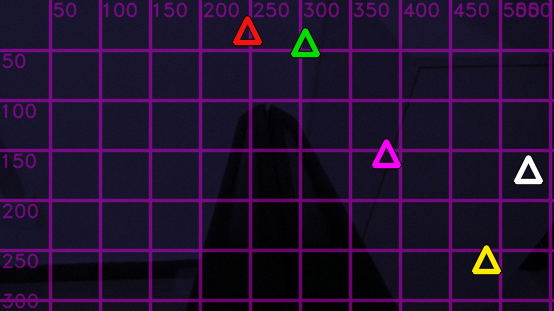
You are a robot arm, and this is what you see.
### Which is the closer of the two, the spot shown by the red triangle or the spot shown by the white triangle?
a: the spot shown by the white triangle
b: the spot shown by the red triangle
a

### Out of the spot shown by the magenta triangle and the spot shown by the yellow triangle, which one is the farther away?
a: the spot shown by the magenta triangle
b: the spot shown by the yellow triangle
b

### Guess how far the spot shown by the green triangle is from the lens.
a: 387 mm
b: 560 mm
b

